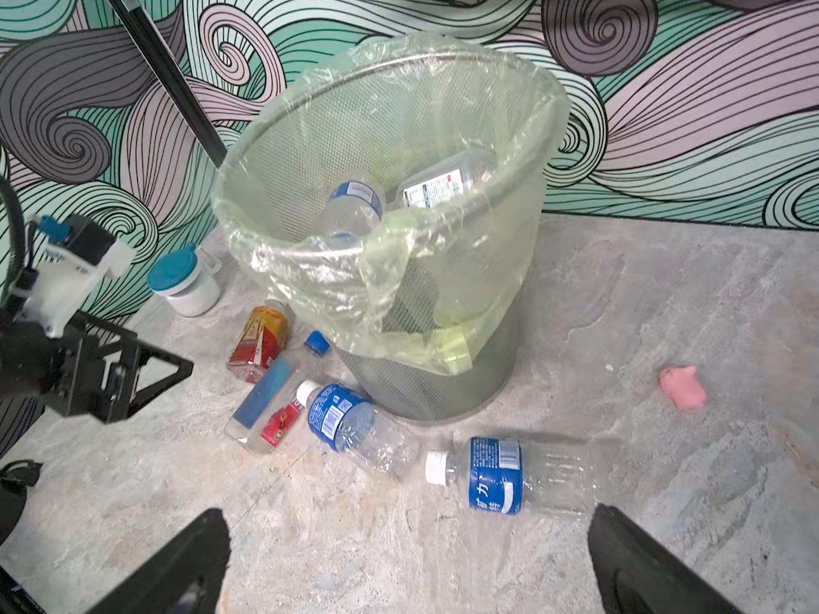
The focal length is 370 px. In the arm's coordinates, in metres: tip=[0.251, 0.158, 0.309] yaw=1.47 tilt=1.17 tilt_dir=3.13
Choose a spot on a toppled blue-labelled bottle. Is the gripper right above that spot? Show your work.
Toppled blue-labelled bottle: pixel (351, 424)
Where the gripper would land: (475, 609)
Offset right in the image ~ -0.108 m
Offset up in the image ~ 0.146 m
Image right, in the arm's axes = (cos(yaw), sin(yaw)) = (cos(1.47), sin(1.47)) = (0.101, 0.995)
Image up, in the arm's axes = (-sin(yaw), cos(yaw)) = (-0.995, 0.101)
Move = offset right * image right + offset up * image up = -0.108 * (0.101, 0.995) + 0.146 * (-0.995, 0.101) = (-0.156, -0.093) m
New position = tip + move = (0.251, 0.158) + (-0.156, -0.093) = (0.095, 0.065) m
Length of the move = sqrt((-0.156)**2 + (-0.093)**2) = 0.182 m
Lined up (within 0.02 m)? 0.182 >= 0.02, so no
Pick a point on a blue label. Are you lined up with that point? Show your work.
Blue label: pixel (495, 471)
Where the gripper would land: (475, 609)
Offset right in the image ~ 0.033 m
Offset up in the image ~ 0.089 m
Image right, in the arm's axes = (cos(yaw), sin(yaw)) = (cos(1.47), sin(1.47)) = (0.101, 0.995)
Image up, in the arm's axes = (-sin(yaw), cos(yaw)) = (-0.995, 0.101)
Move = offset right * image right + offset up * image up = 0.033 * (0.101, 0.995) + 0.089 * (-0.995, 0.101) = (-0.085, 0.042) m
New position = tip + move = (0.251, 0.158) + (-0.085, 0.042) = (0.166, 0.200) m
Length of the move = sqrt((-0.085)**2 + 0.042**2) = 0.095 m
Lined up (within 0.02 m)? 0.095 >= 0.02, so no
